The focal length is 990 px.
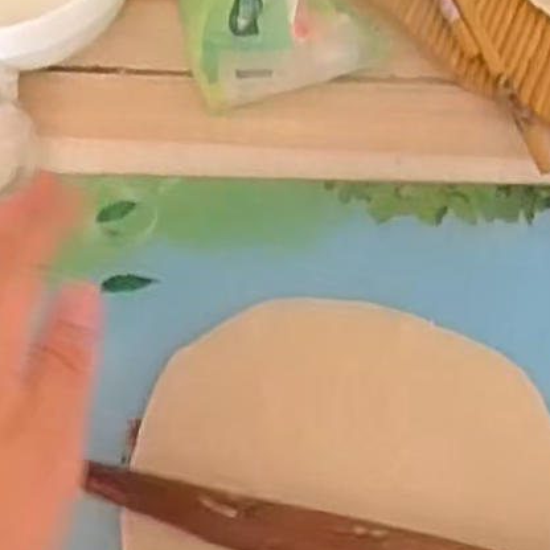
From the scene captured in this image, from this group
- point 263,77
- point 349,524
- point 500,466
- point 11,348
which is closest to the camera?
point 11,348

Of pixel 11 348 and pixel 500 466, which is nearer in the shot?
pixel 11 348

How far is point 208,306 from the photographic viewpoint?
446mm

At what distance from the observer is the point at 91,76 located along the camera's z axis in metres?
0.491

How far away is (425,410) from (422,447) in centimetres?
1.5

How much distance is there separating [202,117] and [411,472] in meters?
0.197

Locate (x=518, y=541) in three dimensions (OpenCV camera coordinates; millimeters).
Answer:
(95, 104, 394)

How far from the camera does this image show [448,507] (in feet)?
1.319

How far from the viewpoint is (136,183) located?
1.527 feet

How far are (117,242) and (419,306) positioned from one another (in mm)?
141

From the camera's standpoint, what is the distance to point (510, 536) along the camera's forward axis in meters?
0.395

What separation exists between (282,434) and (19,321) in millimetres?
147

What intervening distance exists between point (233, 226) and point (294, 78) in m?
0.076

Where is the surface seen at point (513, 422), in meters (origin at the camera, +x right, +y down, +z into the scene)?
(0.097, 0.060, 0.409)

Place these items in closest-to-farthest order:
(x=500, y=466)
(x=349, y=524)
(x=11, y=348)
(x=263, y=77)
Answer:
(x=11, y=348)
(x=349, y=524)
(x=500, y=466)
(x=263, y=77)

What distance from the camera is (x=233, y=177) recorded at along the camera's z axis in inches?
18.35

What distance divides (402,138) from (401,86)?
2.9cm

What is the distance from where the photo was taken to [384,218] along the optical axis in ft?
1.485

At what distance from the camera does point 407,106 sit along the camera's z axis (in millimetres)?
477

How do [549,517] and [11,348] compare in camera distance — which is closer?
[11,348]

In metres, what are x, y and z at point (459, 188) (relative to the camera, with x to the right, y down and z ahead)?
(0.085, -0.040, 0.456)

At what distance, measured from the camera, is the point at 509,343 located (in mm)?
437

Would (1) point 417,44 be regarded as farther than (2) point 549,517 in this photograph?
Yes
